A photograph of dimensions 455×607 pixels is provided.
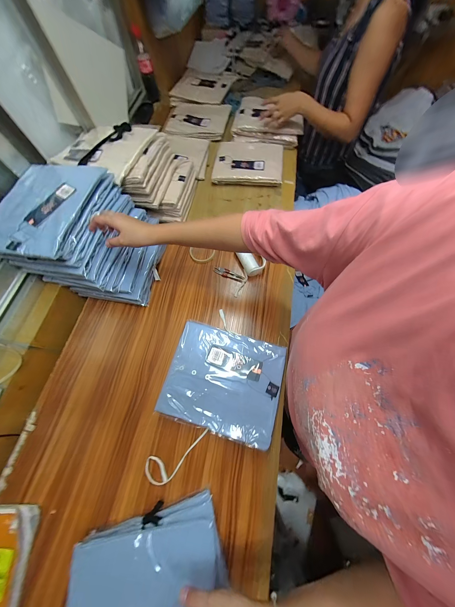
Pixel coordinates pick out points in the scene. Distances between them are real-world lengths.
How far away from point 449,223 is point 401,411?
6.40 inches

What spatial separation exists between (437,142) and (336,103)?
2.094 feet

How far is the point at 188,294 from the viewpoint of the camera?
604mm

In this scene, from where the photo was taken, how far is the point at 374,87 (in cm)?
62.7

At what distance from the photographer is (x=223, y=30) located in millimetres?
1131

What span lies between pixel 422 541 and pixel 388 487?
0.03m

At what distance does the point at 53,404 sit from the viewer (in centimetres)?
49.9

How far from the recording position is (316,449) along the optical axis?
23.7cm

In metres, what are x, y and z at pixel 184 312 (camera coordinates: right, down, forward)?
(-0.129, 0.028, 0.583)

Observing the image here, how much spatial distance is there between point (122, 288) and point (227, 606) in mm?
577

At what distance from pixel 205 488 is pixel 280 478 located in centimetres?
97.7

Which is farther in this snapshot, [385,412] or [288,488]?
[288,488]

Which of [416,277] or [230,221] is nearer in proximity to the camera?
[416,277]

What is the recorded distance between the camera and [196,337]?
1.563 ft

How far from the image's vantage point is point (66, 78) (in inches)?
21.02

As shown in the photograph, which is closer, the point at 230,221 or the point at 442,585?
the point at 442,585

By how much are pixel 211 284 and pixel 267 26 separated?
1546mm

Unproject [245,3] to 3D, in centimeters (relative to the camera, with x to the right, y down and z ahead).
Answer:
(9.5, -161.4, 104.1)

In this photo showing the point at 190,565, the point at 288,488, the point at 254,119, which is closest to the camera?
the point at 190,565

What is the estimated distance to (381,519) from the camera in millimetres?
168

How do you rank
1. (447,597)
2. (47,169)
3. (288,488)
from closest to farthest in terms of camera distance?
(447,597)
(47,169)
(288,488)

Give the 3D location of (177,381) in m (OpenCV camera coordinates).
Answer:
(-0.112, 0.175, 0.435)

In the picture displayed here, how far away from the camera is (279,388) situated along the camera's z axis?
0.43 metres
